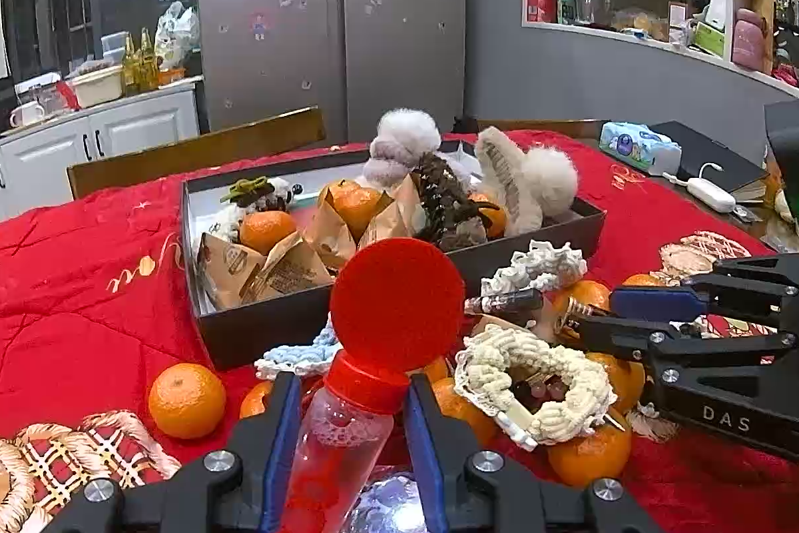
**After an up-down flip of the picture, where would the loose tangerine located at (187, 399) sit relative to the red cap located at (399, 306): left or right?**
left

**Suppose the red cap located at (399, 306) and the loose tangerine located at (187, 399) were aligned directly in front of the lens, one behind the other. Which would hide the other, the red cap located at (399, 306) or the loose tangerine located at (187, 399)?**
the red cap

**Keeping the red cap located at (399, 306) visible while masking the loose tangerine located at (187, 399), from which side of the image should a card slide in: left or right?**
left

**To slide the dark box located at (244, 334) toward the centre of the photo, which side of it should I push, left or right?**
left

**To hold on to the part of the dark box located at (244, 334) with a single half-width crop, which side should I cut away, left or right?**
right

